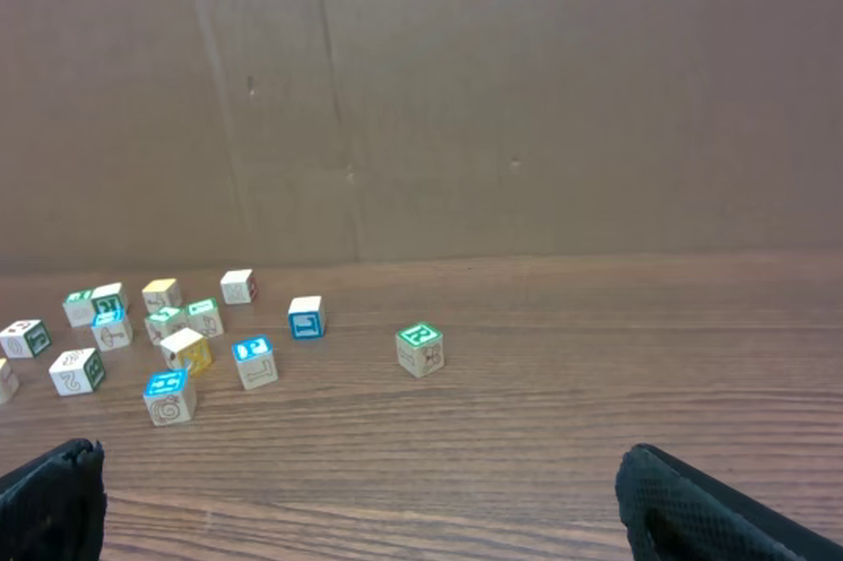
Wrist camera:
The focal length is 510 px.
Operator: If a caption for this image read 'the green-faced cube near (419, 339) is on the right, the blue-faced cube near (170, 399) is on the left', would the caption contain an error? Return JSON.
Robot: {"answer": "no"}
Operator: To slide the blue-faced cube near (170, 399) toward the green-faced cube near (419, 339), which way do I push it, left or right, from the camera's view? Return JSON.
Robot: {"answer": "right"}
